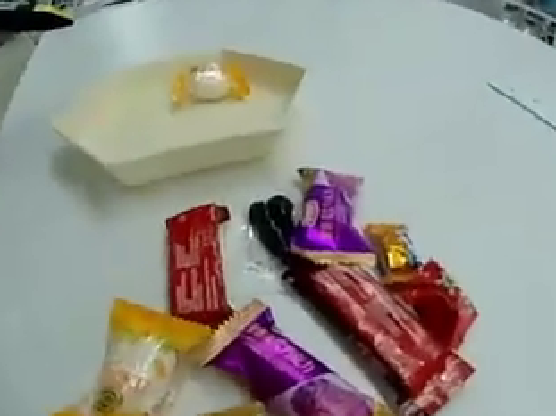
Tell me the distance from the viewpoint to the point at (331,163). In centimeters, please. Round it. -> roughly 27 centimeters
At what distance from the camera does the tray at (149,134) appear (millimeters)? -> roughly 301 millimeters
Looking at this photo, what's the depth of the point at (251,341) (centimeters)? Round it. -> roughly 15 centimeters
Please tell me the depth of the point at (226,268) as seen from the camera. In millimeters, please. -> roughly 194 millimeters
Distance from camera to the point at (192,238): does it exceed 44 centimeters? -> no
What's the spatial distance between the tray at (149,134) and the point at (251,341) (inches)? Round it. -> roughly 9 inches
